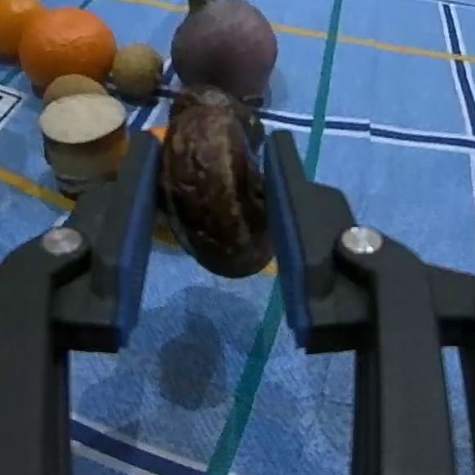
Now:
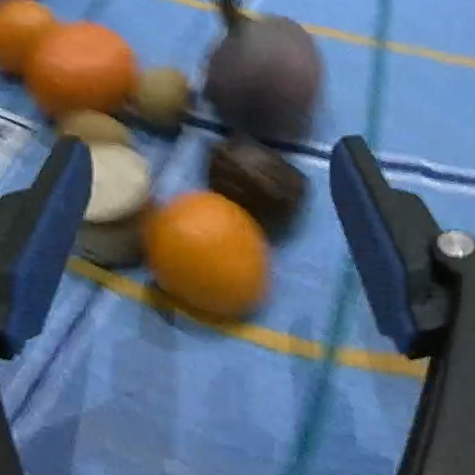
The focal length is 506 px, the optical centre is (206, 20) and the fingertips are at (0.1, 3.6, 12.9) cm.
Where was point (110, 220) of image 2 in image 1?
[84, 142]
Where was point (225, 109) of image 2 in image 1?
[189, 75]
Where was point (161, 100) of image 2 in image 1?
[135, 70]
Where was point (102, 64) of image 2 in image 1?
[85, 37]
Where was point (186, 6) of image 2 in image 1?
[161, 9]
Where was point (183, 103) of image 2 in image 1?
[153, 73]
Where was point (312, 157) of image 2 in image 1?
[265, 119]
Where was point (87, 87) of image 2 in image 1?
[72, 56]
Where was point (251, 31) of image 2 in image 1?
[213, 9]
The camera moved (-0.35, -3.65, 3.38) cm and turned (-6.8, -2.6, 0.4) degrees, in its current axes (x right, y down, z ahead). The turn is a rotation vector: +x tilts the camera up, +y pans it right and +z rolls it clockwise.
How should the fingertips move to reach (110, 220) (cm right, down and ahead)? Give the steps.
Match in image 1: (84, 142)
Lens distortion: significant, but it mostly cancels in the depth
Corrected for the turn = (84, 142) rotated by (6.8, 2.6, -0.4) degrees = (111, 80)
Shift in y = 80 - 220 = -140 px
Pixels from centre = 80 - 20 = 60 px
Depth = (focal length * move down - pixels from centre * move ahead) / shift = (506 * (-3.65) - 60 * 3.38) / (-140) = (-1846.9 - 202.8) / (-140) = -2049.7 / (-140) = 14.6 cm
Right of the camera ~ -3.0 cm
Down from the camera ~ 6.2 cm
Offset = (right, down, depth) - fingertips = (-3.0, 6.2, 14.6) - (0.1, 3.6, 12.9) = (-3.1, 2.6, 1.7) cm
If I closed now, would that point be between the fingertips? no
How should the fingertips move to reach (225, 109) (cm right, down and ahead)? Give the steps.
Match in image 1: (189, 75)
Lens distortion: small
Corrected for the turn = (189, 75) rotated by (6.8, 2.6, -0.4) degrees = (212, 15)
Shift in y = 15 - 109 = -94 px
Pixels from centre = 15 - 20 = -5 px
Depth = (focal length * move down - pixels from centre * move ahead) / shift = (506 * (-3.65) - (-5) * 3.38) / (-94) = (-1846.9 - (-16.9)) / (-94) = -1830 / (-94) = 19.5 cm
Right of the camera = (x - centre x) * depth / focal length = (225 - 206) * 19.5 / 506 = 0.7 cm
Down from the camera = (y - centre y) * depth / focal length = (109 - 20) * 19.5 / 506 = 3.4 cm
Offset = (right, down, depth) - fingertips = (0.7, 3.4, 19.5) - (0.1, 3.6, 12.9) = (0.6, -0.2, 6.6) cm
If I closed now, would that point be between the fingertips? no
